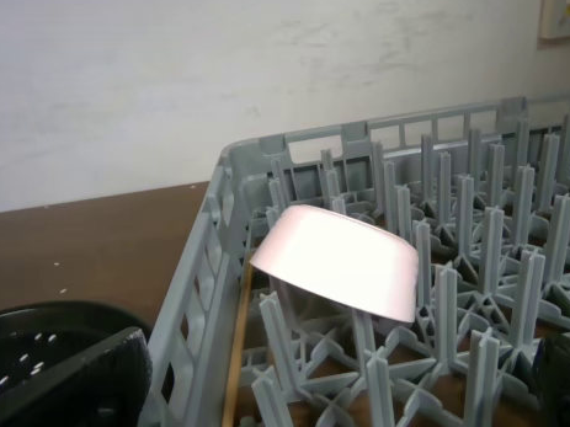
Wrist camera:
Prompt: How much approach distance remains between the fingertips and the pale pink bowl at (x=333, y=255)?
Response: around 130 millimeters

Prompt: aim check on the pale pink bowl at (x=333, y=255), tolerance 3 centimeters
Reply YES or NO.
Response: NO

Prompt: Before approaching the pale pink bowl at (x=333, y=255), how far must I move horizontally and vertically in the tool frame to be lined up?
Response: left by 3 millimeters; down by 54 millimeters

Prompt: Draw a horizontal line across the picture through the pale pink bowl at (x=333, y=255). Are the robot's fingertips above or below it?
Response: below

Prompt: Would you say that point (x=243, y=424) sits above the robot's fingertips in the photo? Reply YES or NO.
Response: NO

